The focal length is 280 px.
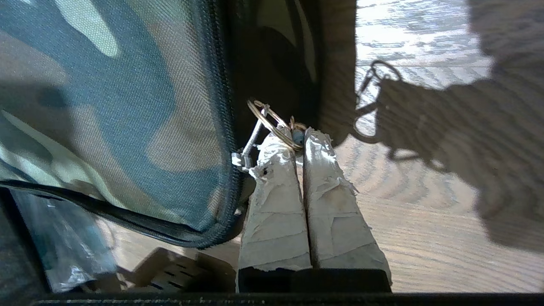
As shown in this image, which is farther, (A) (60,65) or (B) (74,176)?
(B) (74,176)

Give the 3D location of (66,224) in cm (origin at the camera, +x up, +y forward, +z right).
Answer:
(-15.1, 57.9, -43.4)

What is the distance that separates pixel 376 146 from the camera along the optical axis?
267mm

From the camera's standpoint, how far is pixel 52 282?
2.028ft

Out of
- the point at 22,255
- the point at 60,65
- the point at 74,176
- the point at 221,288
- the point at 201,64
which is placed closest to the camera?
the point at 201,64

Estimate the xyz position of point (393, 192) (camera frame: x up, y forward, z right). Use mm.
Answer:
(-39, 275, 121)

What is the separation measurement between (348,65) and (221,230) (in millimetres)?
183

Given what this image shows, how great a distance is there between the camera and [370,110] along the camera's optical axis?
0.258 m

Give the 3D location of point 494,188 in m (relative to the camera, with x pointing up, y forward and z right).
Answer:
(-0.030, 0.232, 0.189)

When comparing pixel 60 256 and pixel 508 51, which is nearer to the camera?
pixel 508 51

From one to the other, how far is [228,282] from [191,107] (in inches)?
15.69

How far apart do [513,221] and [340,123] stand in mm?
170

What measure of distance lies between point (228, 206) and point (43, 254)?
68.6 centimetres

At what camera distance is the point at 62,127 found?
19.3 cm

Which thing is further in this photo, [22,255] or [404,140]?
[22,255]

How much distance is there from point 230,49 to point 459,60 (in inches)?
7.38

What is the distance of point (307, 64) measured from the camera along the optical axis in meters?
0.224

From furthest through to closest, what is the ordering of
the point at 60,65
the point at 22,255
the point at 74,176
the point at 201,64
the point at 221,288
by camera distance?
1. the point at 22,255
2. the point at 221,288
3. the point at 74,176
4. the point at 60,65
5. the point at 201,64

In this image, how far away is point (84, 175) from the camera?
210 millimetres

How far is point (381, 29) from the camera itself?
230 mm

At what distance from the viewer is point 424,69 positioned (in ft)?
0.743

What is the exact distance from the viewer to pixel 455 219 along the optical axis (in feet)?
0.839

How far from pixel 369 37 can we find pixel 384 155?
4.32 inches
